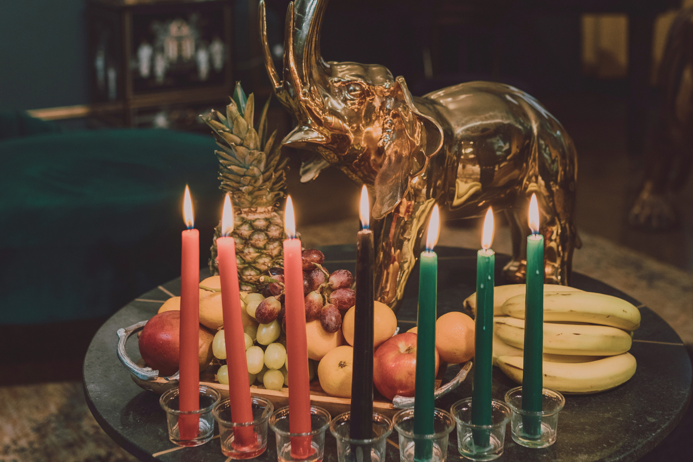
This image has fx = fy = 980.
far object the black taper candle at pixel column 364, row 337 vs the fruit arrangement at pixel column 319, row 334	The fruit arrangement
camera-to-pineapple distance	57.2 inches
the bunch of bananas at pixel column 567, row 336-the green taper candle at pixel column 534, row 327 closer to camera	The green taper candle
the red taper candle at pixel column 233, row 333 range from camera	39.1 inches
